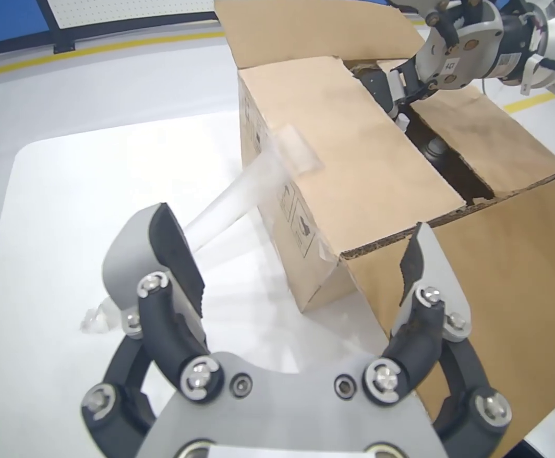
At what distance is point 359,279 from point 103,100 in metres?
1.731

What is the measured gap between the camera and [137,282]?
82 mm

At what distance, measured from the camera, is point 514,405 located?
4.60 inches

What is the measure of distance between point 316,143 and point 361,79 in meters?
0.130

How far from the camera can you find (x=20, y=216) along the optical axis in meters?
0.326

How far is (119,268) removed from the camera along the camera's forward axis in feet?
0.268

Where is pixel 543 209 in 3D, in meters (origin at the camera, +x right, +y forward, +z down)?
(0.231, 0.191, -0.016)

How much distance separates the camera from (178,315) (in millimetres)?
79

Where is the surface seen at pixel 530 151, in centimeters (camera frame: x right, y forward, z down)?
(28.0, 24.1, -8.5)

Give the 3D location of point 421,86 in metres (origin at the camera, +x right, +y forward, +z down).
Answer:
(0.146, 0.231, -0.144)

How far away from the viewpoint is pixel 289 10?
0.294m

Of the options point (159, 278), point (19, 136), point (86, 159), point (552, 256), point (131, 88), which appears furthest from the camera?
point (131, 88)

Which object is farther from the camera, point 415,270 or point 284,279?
point 284,279

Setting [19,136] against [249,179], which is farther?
[19,136]

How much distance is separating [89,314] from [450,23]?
436mm

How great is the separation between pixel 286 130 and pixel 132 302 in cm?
17.1

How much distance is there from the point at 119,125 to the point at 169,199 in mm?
1213

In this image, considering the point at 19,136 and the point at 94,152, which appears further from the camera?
the point at 19,136

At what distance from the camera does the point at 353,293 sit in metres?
0.308

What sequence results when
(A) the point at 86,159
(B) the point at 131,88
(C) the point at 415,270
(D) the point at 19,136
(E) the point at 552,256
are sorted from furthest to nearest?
(B) the point at 131,88, (D) the point at 19,136, (A) the point at 86,159, (E) the point at 552,256, (C) the point at 415,270

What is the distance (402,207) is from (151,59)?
2.017 metres

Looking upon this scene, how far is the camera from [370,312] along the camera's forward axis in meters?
0.297

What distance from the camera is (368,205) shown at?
183mm
